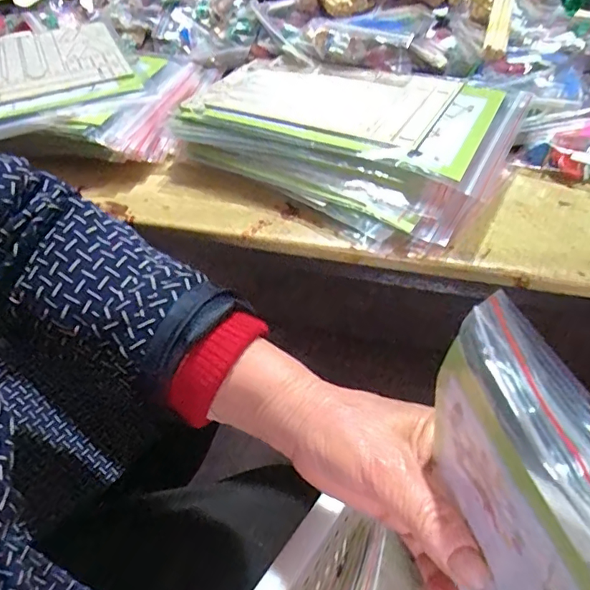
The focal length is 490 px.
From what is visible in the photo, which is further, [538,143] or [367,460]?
[538,143]

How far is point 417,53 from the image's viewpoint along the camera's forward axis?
455 millimetres

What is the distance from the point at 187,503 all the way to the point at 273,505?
78 mm

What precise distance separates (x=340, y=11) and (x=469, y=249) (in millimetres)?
282

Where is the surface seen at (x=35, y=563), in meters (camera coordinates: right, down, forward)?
(-0.178, 0.184, 0.338)

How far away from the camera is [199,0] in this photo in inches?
22.75

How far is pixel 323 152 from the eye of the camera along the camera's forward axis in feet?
1.196

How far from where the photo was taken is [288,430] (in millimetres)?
264

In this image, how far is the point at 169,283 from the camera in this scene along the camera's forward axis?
0.297 meters

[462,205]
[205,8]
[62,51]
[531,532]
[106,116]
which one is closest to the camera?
[531,532]

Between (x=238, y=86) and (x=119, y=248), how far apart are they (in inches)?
8.31

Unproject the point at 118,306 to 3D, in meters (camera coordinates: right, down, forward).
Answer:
(-0.103, 0.007, 0.288)

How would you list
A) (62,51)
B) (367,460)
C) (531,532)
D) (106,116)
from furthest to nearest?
(62,51), (106,116), (367,460), (531,532)

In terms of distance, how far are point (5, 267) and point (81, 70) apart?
26.4 cm

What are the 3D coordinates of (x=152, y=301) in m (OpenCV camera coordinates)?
(-0.083, 0.004, 0.287)

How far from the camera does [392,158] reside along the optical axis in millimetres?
346

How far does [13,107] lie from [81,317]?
0.792 ft

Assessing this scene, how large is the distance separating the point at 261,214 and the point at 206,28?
301 mm

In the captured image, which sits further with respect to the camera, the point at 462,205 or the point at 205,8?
the point at 205,8

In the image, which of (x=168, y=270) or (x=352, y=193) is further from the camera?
(x=352, y=193)

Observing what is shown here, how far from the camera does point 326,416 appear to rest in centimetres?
25.5

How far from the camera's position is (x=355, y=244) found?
360 mm

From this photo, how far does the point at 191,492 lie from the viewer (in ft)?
1.501
